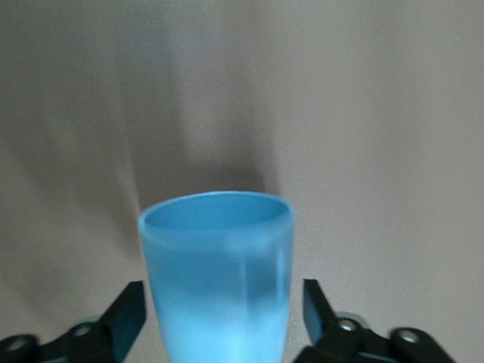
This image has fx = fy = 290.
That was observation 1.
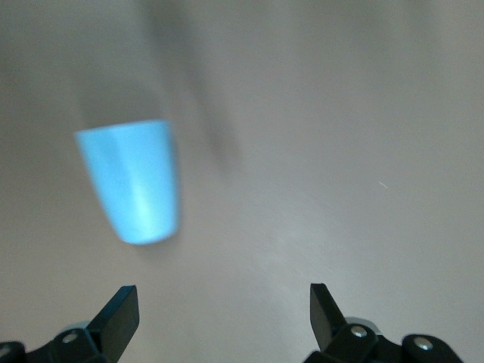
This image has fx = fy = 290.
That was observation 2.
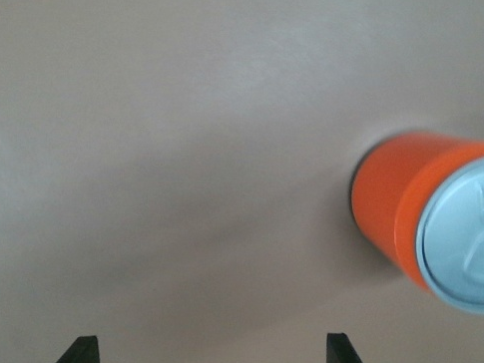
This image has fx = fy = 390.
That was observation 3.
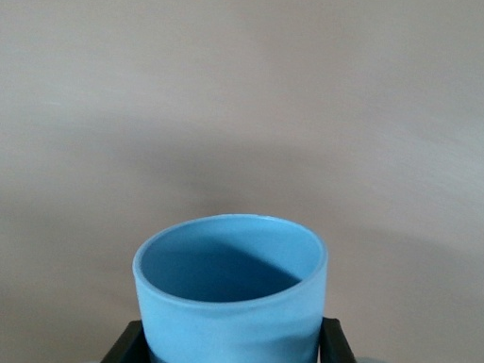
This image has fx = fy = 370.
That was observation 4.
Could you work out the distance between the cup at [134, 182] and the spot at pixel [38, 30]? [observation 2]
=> roughly 6.7 in
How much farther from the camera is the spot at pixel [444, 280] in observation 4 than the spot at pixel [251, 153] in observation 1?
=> 3.1 in
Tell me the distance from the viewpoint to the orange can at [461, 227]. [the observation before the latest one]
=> roughly 14.9 in
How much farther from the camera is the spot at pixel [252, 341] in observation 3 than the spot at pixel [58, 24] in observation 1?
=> 18.2 in
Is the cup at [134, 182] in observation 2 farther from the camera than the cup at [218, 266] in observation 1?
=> yes
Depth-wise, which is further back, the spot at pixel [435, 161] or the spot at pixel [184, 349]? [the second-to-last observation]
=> the spot at pixel [184, 349]
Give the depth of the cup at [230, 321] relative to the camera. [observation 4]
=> roughly 4.5 in
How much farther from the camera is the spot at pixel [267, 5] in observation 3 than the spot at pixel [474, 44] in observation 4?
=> 11.0 in
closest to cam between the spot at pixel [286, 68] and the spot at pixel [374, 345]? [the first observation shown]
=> the spot at pixel [374, 345]
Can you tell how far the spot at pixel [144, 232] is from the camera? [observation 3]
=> roughly 23.0 in
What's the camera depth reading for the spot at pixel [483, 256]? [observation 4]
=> roughly 9.8 in
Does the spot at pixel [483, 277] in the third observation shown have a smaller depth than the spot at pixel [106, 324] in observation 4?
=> no
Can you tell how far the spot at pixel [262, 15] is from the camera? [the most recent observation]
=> roughly 10.9 in
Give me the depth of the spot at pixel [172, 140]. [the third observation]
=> roughly 21.9 in
